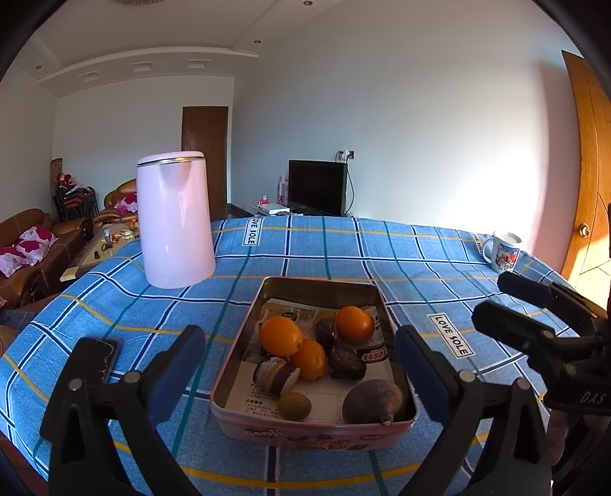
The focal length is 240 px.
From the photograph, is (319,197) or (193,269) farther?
(319,197)

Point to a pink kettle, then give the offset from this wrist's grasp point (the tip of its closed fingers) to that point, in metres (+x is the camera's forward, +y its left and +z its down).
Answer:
(174, 219), offset (0.183, 0.188, -0.097)

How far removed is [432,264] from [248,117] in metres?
3.715

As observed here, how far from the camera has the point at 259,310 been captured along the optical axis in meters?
0.287

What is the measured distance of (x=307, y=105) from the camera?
1.998 metres

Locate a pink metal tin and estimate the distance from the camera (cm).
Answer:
(313, 435), 12.5 cm

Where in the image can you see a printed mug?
(504,250)

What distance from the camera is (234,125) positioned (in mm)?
3685

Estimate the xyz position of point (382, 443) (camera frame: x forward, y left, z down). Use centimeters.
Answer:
(12.9, -6.3, 13.9)

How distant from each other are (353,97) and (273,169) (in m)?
1.498

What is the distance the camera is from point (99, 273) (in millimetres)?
293

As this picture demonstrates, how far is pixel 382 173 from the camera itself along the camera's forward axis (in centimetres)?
152.3

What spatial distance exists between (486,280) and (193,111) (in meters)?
4.594

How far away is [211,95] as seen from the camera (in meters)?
3.296

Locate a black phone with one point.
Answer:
(101,357)

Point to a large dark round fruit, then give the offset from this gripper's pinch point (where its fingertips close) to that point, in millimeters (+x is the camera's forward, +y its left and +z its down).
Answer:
[372,403], offset (3, -51, 63)

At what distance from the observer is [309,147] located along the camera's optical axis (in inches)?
84.01

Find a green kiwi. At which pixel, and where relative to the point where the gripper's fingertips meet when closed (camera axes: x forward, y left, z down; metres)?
[294, 406], offset (0.028, 0.003, 0.080)

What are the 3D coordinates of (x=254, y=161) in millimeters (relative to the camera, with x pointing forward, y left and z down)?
(3214, 657, -1493)

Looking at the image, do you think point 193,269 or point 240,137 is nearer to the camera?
point 193,269

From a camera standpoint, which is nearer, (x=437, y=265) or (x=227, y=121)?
(x=437, y=265)

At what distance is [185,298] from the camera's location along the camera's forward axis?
0.318 metres

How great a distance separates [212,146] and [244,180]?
1.100m
